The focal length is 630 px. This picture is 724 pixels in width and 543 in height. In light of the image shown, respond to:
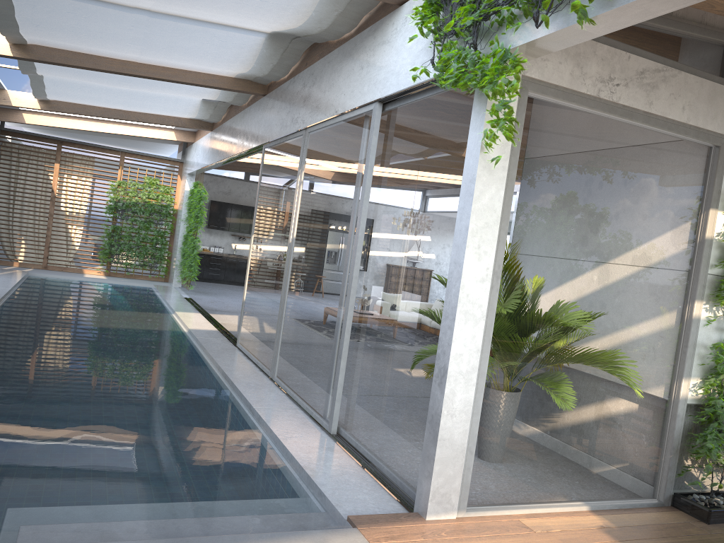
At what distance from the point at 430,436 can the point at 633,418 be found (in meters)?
1.58

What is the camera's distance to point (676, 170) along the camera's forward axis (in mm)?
4280

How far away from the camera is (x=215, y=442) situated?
15.5 feet

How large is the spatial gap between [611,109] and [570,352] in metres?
1.57

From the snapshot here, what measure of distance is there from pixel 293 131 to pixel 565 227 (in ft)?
12.9

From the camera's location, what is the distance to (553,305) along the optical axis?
396 centimetres

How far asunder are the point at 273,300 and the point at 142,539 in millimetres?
4096

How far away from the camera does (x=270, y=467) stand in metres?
4.39

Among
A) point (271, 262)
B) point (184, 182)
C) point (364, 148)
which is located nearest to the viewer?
point (364, 148)

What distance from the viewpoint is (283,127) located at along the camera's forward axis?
7.53 m

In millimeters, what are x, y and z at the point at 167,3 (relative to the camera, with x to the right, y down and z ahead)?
(-1664, -2300, 5374)

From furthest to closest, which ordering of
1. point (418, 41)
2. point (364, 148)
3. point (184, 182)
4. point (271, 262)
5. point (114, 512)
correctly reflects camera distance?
point (184, 182)
point (271, 262)
point (364, 148)
point (418, 41)
point (114, 512)

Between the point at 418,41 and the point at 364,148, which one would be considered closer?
the point at 418,41

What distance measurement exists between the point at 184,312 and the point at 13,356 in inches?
178

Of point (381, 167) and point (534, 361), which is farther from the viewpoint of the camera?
point (381, 167)

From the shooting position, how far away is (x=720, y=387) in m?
4.43

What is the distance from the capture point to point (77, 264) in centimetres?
1750

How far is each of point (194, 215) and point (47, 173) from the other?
4.28 m

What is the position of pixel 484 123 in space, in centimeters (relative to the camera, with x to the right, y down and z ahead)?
(66, -80, 337)

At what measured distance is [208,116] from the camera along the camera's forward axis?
11.5m

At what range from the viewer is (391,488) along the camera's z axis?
4.13 meters

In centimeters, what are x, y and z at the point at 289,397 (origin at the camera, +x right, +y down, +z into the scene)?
(-71, 123, 613)

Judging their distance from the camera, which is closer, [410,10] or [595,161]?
[595,161]
